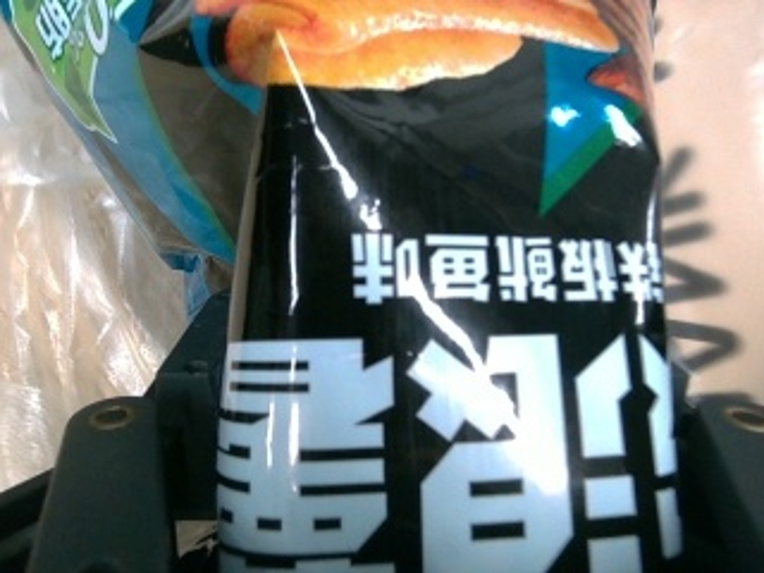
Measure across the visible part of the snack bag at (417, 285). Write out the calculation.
Actual span ≈ 5.3 cm
Edge pixels: (235, 294), (660, 275)
Span in the image = √((660 − 235)² + (294 − 275)²) = 425 px
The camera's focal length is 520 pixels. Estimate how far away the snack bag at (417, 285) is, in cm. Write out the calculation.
Depth = focal length × actual span / span in the image = 520 × 5.3 / 425 = 6.5 cm
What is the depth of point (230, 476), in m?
0.061
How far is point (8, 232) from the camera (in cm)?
16.7
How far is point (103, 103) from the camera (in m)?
0.082
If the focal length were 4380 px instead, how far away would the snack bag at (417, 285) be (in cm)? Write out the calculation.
Depth = focal length × actual span / span in the image = 4380 × 5.3 / 425 = 54.6 cm
